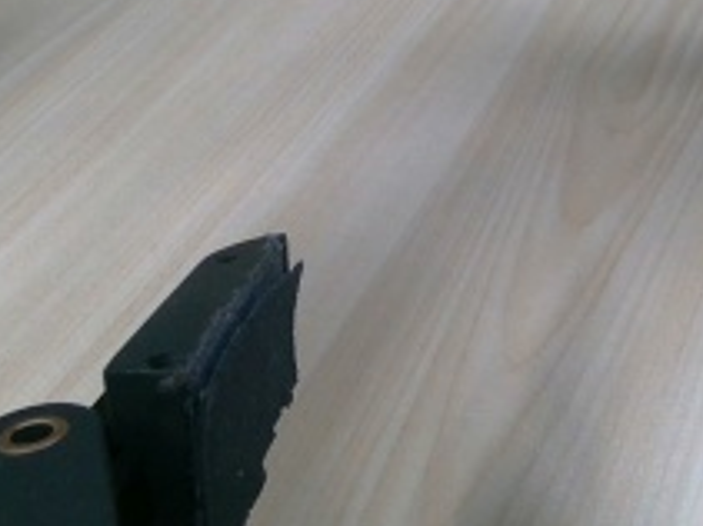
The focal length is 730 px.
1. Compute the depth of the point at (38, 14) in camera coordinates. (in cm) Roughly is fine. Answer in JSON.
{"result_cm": 23}
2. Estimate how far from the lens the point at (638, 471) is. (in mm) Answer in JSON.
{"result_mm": 144}
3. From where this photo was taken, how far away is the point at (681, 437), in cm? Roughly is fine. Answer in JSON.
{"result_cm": 15}
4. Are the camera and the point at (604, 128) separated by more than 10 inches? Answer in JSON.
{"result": false}
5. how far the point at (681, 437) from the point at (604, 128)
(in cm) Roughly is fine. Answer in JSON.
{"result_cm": 9}
